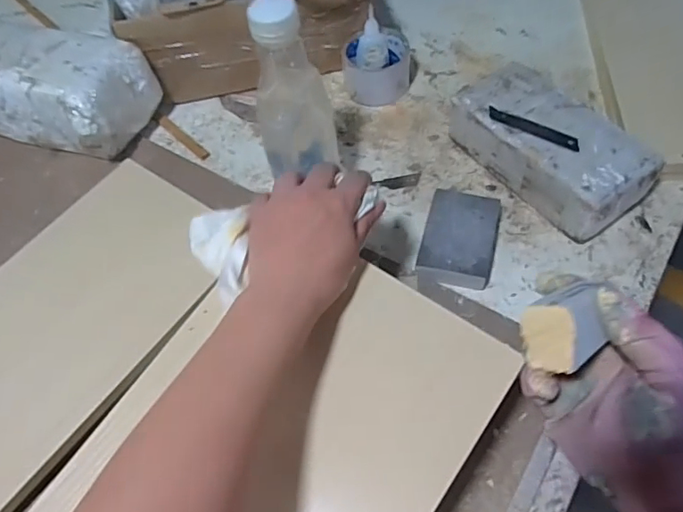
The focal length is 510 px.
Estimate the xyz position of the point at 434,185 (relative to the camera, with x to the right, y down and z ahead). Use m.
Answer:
(0.108, -0.082, 0.593)

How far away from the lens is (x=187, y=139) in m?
0.665

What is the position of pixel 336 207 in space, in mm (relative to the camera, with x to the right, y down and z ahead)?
(-3, -35, 367)

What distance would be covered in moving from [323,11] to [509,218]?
0.342 meters

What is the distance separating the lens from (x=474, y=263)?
49.7cm

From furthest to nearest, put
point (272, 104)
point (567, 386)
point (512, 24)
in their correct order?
point (512, 24)
point (272, 104)
point (567, 386)

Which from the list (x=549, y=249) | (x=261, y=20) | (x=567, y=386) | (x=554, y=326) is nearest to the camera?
(x=554, y=326)

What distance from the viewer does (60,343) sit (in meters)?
0.469

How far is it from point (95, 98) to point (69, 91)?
0.028 meters

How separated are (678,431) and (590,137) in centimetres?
34.3

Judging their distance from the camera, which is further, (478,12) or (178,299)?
(478,12)

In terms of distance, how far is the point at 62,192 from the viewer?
0.633 m

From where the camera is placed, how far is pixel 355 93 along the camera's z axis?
2.206 ft

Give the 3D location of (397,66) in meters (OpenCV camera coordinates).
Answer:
(0.071, -0.240, 0.652)

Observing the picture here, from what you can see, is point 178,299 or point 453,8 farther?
point 453,8

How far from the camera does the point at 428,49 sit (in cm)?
72.5

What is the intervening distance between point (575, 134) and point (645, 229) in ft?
0.409

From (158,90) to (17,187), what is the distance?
0.210 m

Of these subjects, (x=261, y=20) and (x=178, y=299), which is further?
(x=178, y=299)

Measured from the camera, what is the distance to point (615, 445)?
283mm

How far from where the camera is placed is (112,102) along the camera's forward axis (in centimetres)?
58.4

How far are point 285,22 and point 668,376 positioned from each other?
363 millimetres

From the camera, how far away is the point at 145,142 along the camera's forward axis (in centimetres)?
65.6
